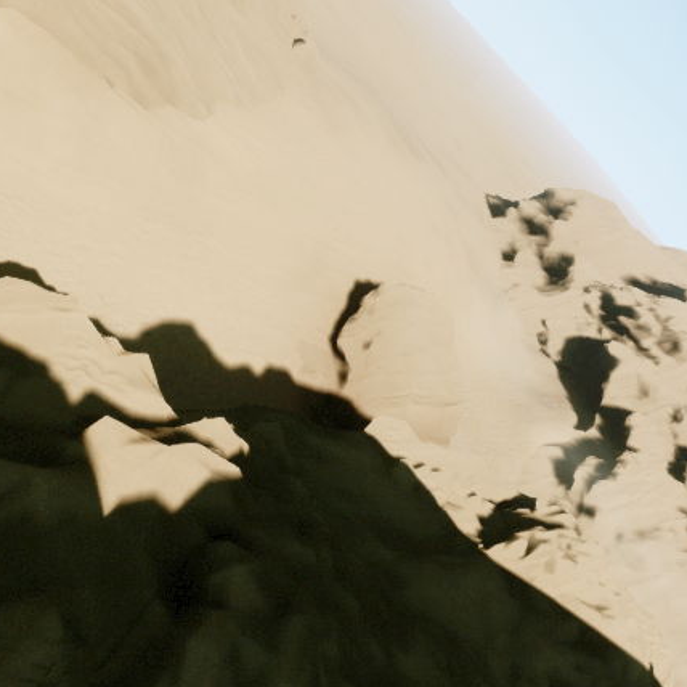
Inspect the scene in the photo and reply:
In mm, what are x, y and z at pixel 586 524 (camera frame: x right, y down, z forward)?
(16766, 12140, 36322)

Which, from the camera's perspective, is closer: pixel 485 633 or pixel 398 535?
pixel 485 633

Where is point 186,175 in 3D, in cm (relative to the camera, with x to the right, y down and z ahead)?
(-807, -878, 2610)

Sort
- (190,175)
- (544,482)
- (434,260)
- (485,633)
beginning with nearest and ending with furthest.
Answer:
(485,633), (190,175), (544,482), (434,260)

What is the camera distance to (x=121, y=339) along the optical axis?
2162cm

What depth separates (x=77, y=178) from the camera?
874 inches

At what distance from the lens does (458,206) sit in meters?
61.9

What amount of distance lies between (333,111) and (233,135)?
1327cm

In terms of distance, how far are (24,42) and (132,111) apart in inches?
195

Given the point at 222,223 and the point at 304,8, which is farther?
the point at 304,8

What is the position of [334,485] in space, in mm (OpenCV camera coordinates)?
(-199, 3751, 14587)

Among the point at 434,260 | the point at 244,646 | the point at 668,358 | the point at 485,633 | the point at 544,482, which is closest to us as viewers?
the point at 244,646

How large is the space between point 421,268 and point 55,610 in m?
37.9

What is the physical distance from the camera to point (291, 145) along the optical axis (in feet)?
108

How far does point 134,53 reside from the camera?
75.8 ft

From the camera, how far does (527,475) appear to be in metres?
39.2

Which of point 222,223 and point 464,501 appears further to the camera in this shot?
point 222,223

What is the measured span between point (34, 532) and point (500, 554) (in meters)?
14.6

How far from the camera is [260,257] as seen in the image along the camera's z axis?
27.9 m

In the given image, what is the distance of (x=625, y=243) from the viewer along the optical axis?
2927 inches

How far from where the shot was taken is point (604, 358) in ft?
179

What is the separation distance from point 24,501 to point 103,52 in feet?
76.9

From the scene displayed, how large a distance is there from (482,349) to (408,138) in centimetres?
2580
